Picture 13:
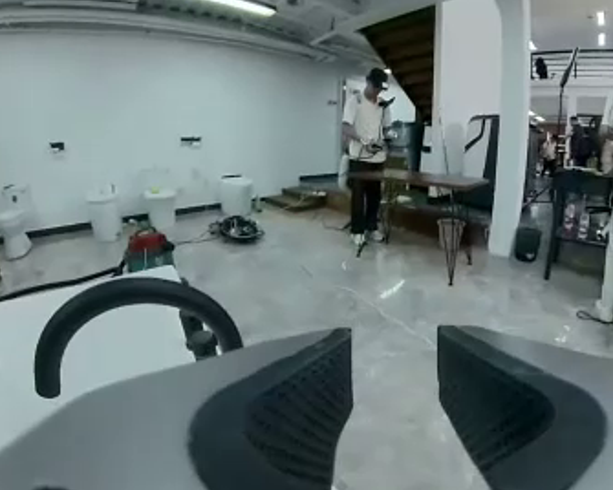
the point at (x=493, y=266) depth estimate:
6.6 feet
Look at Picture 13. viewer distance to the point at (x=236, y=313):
6.0 feet
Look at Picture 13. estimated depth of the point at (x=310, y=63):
15.1 feet
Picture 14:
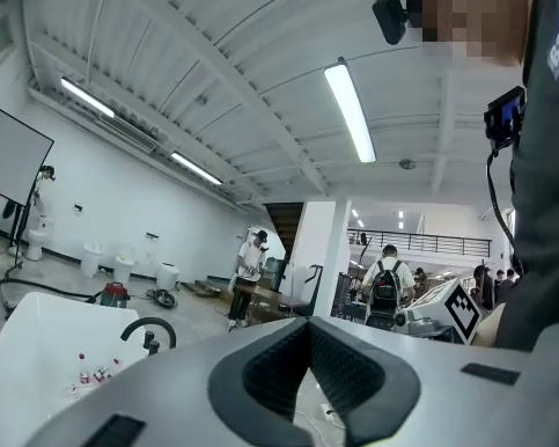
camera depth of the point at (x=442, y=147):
4.6 feet
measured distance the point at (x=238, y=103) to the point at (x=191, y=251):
13.4 feet
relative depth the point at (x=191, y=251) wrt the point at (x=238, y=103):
8.8 feet
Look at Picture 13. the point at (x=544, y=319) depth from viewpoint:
4.1 feet
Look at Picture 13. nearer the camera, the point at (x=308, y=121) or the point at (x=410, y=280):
The point at (x=410, y=280)
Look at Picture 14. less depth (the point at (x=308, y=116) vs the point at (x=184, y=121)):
The point at (x=308, y=116)
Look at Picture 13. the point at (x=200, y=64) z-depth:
12.2 feet
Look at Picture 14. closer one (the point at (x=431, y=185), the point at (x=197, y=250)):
The point at (x=431, y=185)
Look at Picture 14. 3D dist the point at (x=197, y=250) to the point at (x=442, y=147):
18.9 feet
